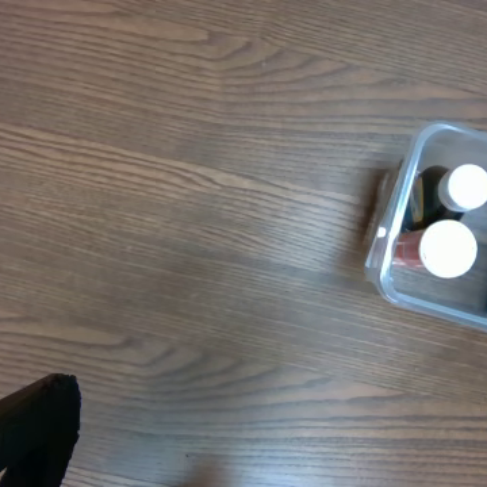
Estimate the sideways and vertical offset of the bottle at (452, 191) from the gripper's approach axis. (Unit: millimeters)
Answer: Go 108 mm to the right and 23 mm down.
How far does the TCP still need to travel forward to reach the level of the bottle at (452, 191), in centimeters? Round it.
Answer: About 20 cm, forward only.
